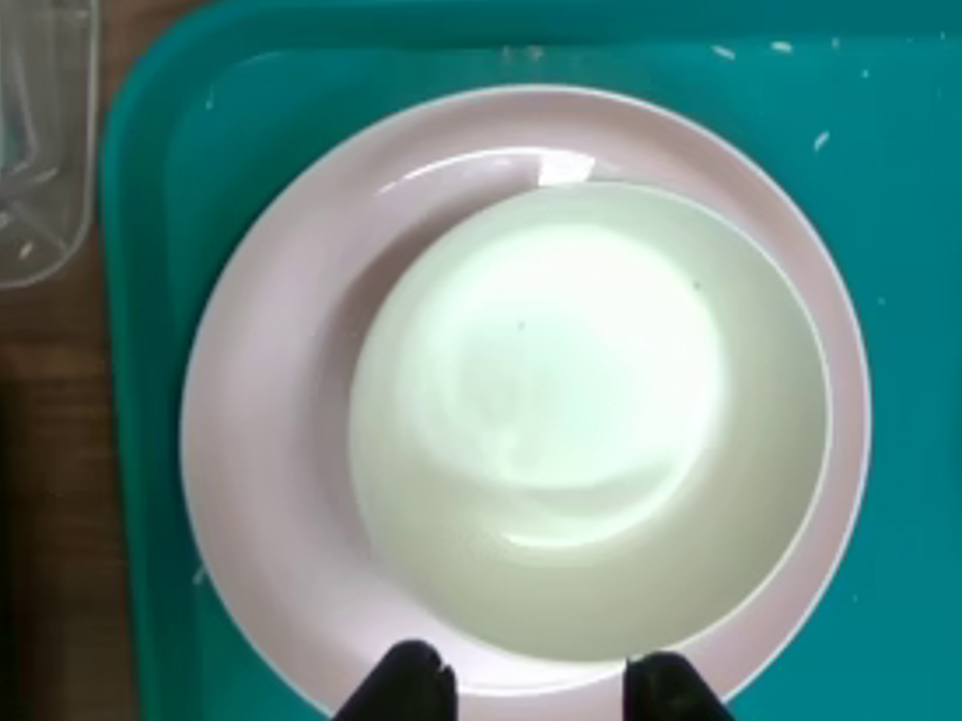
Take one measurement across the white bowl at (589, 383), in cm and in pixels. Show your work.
Real size: about 12.2 cm
Opposite edges: (589, 183), (589, 659)
Size in pixels = 659 - 183 = 476 px
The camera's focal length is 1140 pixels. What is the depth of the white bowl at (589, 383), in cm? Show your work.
Distance = focal length * real size / size in pixels = 1140 * 12.2 / 476 = 29.2 cm
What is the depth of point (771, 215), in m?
0.306
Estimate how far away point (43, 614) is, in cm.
31.1
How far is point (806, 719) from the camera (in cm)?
34.6
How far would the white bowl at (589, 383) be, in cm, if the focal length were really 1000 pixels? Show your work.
Distance = focal length * real size / size in pixels = 1000 * 12.2 / 476 = 25.6 cm
